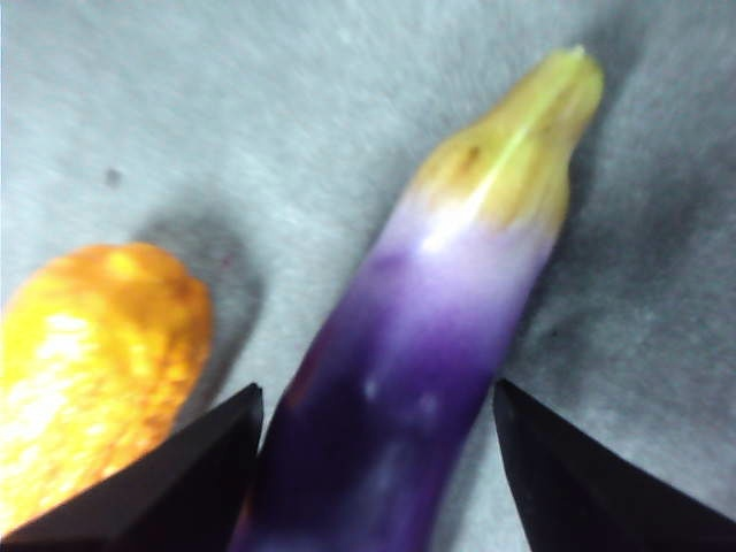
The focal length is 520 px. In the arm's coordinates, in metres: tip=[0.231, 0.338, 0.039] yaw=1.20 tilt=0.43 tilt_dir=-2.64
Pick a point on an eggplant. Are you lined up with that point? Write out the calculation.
Eggplant: at (403, 392)
Where the gripper would land: (381, 398)
Offset right in the picture ≈ 0.012 m
Offset up in the picture ≈ 0.011 m
Picture right, in the arm's axes = (cos(yaw), sin(yaw)) = (cos(1.20), sin(1.20)) = (0.362, 0.932)
Picture up, in the arm's axes = (-sin(yaw), cos(yaw)) = (-0.932, 0.362)
Move = offset right × picture right + offset up × picture up = 0.012 × (0.362, 0.932) + 0.011 × (-0.932, 0.362) = (-0.006, 0.015) m
Goal = tip + move = (0.231, 0.338) + (-0.006, 0.015) = (0.225, 0.353) m
Length of the move = √((-0.006)² + 0.015²) = 0.016 m
Lined up (within 0.02 m)? 0.016 < 0.02, so yes
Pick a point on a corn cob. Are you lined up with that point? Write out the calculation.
Corn cob: at (93, 381)
Where the gripper would land: (381, 398)
Offset right in the picture ≈ -0.062 m
Offset up in the picture ≈ 0.004 m
Picture right, in the arm's axes = (cos(yaw), sin(yaw)) = (cos(1.20), sin(1.20)) = (0.362, 0.932)
Picture up, in the arm's axes = (-sin(yaw), cos(yaw)) = (-0.932, 0.362)
Move = offset right × picture right + offset up × picture up = -0.062 × (0.362, 0.932) + 0.004 × (-0.932, 0.362) = (-0.026, -0.056) m
Goal = tip + move = (0.231, 0.338) + (-0.026, -0.056) = (0.205, 0.282) m
Length of the move = √((-0.026)² + (-0.056)²) = 0.062 m
Lined up (within 0.02 m)? 0.062 ≥ 0.02, so no
